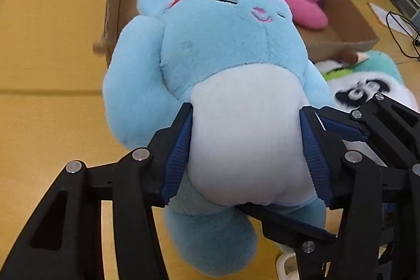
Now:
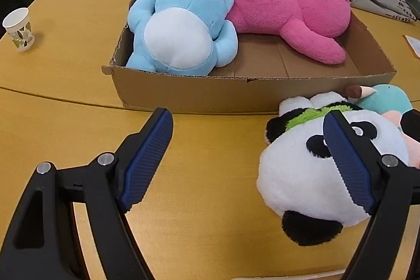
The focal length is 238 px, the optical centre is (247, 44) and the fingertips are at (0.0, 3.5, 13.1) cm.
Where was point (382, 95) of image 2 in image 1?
[375, 61]
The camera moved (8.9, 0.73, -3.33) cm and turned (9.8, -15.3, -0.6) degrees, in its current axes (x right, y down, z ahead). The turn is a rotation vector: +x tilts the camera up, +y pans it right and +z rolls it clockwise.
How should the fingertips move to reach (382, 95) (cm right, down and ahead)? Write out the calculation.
Match in image 1: (375, 61)
Lens distortion: large, but it mostly cancels out here
With the camera's turn undone = (375, 61) rotated by (-9.8, 15.3, 0.6) degrees = (479, 114)
Parallax in x = 479 - 382 = 97 px
Pixels from centre = 479 - 247 = 232 px
Depth = (focal length * move right - pixels from centre * move ahead) / parallax = (238 * 8.9 - 232 * (-3.33)) / 97 = (2118.2 - (-772.56)) / 97 = 2890.76 / 97 = 29.8 cm
Right of the camera ~ 19.5 cm
Down from the camera ~ 7.3 cm
From the fingertips = (right, down, depth) - fingertips = (19.5, 7.3, 29.8) - (0.0, 3.5, 13.1) = (19.5, 3.8, 16.7) cm
Between the fingers? no
